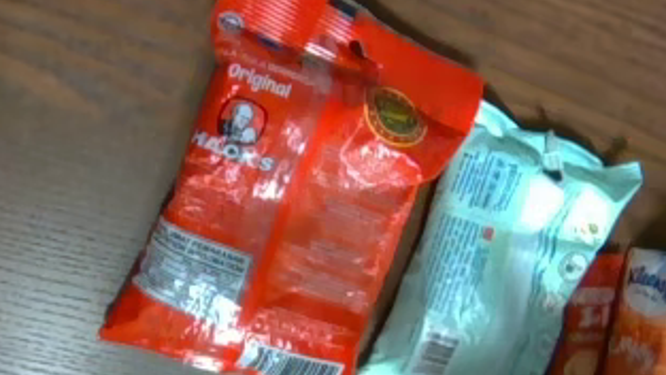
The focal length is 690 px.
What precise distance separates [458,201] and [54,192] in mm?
168

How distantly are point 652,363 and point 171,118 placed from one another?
0.220 m

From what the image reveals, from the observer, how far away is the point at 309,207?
271 millimetres

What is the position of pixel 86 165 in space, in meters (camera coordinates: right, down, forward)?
(-0.104, -0.010, 0.280)

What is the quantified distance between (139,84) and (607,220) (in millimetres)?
202

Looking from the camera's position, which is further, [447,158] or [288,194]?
[447,158]

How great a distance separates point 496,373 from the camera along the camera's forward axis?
0.308 meters

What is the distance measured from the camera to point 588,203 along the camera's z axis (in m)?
0.304

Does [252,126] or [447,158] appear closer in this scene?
[252,126]

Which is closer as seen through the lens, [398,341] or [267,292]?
[267,292]

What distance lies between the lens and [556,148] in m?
0.307

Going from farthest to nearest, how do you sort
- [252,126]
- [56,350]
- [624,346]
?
[624,346], [56,350], [252,126]

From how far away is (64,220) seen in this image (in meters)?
0.281

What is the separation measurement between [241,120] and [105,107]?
64 mm

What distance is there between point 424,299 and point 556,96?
4.15 inches

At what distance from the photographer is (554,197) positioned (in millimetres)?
300

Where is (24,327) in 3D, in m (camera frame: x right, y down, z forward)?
(-0.135, 0.061, 0.283)

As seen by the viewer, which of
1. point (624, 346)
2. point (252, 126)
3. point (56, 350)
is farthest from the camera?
point (624, 346)

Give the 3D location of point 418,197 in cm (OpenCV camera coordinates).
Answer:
(3.4, 0.5, 30.1)

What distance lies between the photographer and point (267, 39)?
266mm

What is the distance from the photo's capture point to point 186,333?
0.270 meters

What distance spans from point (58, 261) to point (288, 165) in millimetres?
109

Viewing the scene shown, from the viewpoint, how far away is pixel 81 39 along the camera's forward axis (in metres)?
0.273
